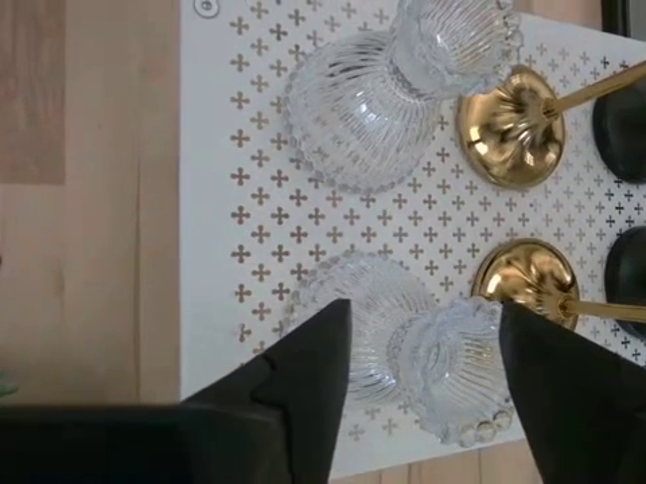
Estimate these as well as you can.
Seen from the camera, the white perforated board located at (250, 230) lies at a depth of 0.175 meters.
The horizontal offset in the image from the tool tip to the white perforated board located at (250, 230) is 0.065 meters left.
